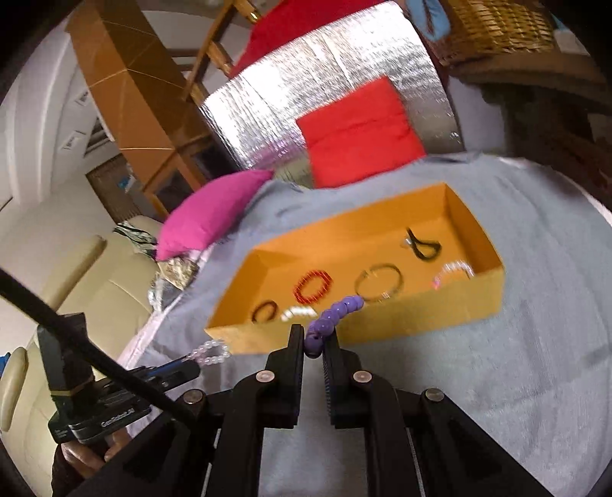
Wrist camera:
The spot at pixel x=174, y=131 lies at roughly 80 cm from the camera.
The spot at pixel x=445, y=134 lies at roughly 69 cm from the camera.
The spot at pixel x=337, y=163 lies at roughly 72 cm from the camera.
